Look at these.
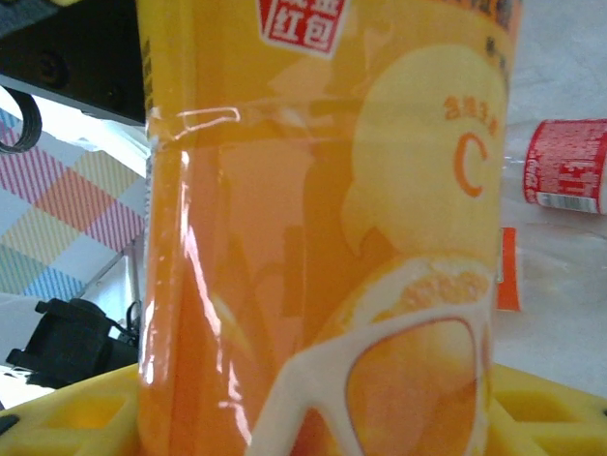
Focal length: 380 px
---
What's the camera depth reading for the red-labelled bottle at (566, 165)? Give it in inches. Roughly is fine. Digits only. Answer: 10
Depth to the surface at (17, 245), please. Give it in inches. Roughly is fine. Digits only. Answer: 24
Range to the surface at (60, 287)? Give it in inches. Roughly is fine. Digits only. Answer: 27
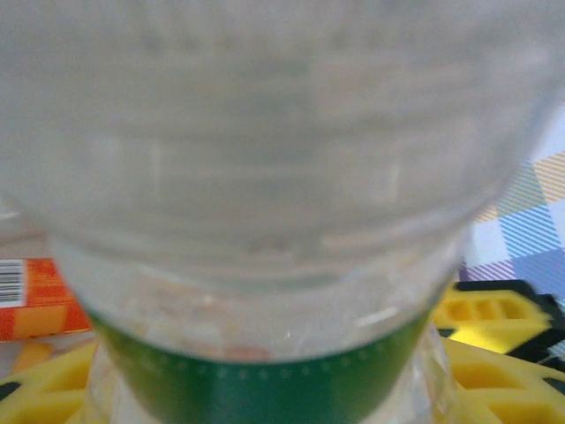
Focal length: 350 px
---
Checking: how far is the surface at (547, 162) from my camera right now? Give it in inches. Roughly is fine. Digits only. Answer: 26
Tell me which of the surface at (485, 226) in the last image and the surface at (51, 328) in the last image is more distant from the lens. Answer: surface at (485, 226) in the last image
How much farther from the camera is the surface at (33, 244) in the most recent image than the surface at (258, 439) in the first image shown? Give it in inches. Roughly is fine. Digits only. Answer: 9
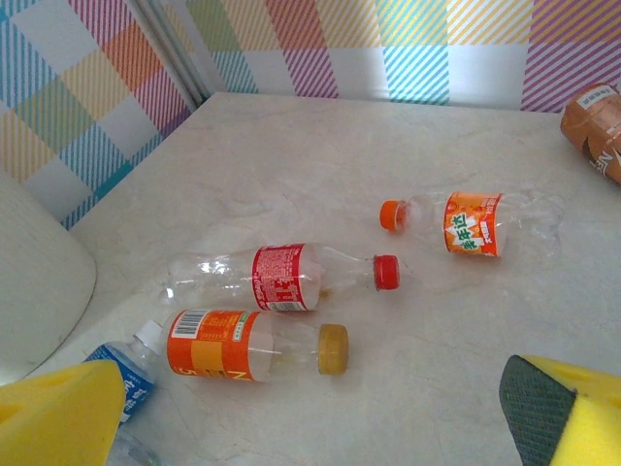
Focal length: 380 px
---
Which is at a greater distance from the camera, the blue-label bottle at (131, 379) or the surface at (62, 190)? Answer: surface at (62, 190)
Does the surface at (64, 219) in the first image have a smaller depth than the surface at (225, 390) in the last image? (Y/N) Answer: N
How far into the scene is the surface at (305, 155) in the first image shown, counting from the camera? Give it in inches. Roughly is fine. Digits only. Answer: 2
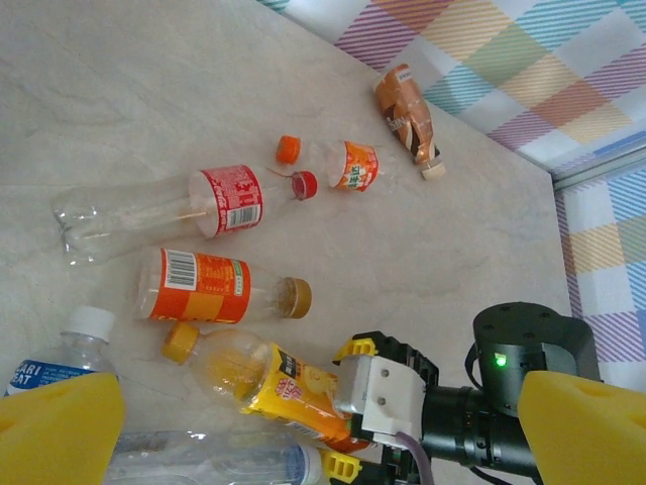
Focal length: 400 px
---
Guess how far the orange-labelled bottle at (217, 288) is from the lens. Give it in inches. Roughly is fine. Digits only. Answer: 13
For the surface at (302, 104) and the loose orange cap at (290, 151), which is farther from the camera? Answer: surface at (302, 104)
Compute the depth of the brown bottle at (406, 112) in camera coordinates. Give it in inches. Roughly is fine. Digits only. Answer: 21
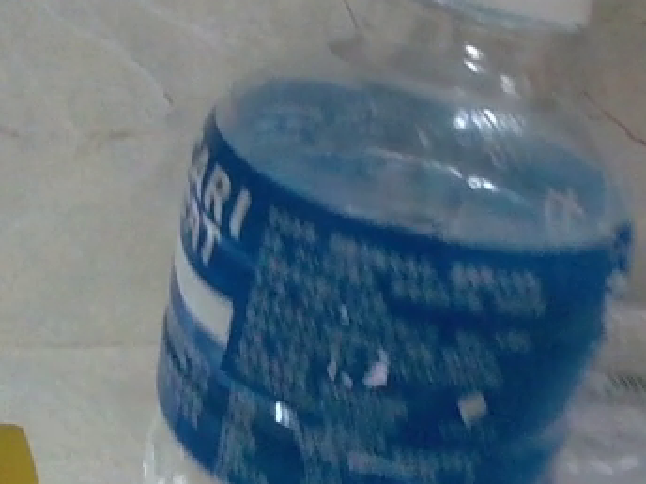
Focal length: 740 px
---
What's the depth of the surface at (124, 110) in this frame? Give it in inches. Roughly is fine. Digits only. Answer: 6
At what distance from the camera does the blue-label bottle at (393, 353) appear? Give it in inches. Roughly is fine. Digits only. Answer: 3
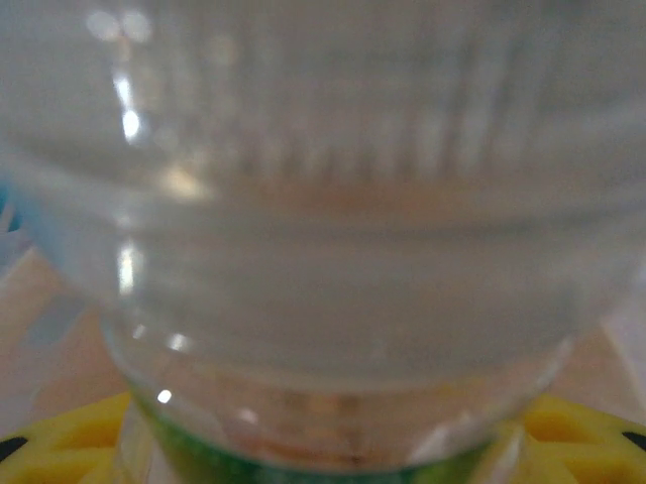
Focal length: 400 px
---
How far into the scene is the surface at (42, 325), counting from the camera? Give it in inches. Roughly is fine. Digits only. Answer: 7
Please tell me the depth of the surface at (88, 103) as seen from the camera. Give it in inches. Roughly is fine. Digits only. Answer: 7
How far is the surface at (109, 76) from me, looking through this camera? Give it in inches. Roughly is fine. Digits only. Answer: 7
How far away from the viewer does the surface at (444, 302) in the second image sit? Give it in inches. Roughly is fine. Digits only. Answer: 6
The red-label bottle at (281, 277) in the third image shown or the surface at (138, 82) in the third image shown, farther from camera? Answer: surface at (138, 82) in the third image shown
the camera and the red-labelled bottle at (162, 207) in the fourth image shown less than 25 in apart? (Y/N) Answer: Y
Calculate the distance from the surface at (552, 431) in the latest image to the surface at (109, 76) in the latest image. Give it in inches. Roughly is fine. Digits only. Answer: 8
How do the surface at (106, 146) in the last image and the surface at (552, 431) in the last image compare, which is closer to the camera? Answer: surface at (552, 431) in the last image
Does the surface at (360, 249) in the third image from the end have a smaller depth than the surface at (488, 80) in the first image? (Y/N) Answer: N
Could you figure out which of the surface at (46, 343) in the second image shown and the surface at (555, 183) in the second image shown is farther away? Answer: surface at (555, 183) in the second image shown
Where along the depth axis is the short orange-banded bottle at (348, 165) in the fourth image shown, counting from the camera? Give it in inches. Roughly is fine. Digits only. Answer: 18
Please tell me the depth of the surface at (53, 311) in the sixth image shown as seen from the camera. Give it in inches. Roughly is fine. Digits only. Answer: 7
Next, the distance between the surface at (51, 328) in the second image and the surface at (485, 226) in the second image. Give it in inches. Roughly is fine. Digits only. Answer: 31
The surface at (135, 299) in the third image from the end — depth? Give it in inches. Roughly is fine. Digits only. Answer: 13
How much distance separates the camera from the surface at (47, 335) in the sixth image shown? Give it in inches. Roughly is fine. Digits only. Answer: 7
